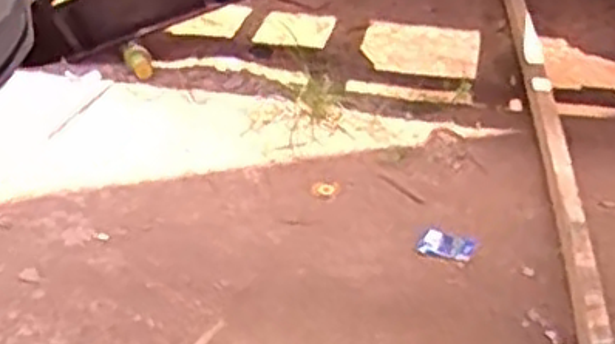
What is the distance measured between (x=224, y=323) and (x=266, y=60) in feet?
3.026

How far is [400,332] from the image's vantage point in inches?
58.25

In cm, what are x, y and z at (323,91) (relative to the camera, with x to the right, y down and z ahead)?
(3.6, -18.2, 207.2)

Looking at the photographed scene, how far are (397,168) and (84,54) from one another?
871 millimetres

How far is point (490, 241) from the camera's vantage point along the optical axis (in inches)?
67.39

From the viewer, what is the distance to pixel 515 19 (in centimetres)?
241.9

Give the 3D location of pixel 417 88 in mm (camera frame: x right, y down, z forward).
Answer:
(260, -195, 2155)

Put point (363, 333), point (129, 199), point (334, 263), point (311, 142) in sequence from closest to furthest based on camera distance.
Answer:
point (363, 333) < point (334, 263) < point (129, 199) < point (311, 142)

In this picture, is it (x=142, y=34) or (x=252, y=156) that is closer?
(x=252, y=156)

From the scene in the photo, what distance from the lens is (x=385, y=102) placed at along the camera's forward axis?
209.7 centimetres

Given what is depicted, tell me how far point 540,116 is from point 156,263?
91.5cm

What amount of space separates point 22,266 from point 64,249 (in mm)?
90

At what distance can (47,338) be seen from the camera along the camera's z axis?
1.456 metres

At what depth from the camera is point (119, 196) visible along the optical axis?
5.994ft

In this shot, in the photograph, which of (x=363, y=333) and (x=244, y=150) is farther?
(x=244, y=150)

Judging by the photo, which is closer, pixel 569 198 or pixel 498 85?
pixel 569 198

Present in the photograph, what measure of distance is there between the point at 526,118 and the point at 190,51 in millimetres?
857

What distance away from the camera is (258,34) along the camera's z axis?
8.344ft

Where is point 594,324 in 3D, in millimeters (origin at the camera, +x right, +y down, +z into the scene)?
(452, 241, 1423)

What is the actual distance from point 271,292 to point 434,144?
65.7cm

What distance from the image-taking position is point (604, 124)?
2063mm

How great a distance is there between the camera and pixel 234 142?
6.707 ft

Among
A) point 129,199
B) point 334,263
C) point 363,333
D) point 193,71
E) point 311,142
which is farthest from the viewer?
point 193,71
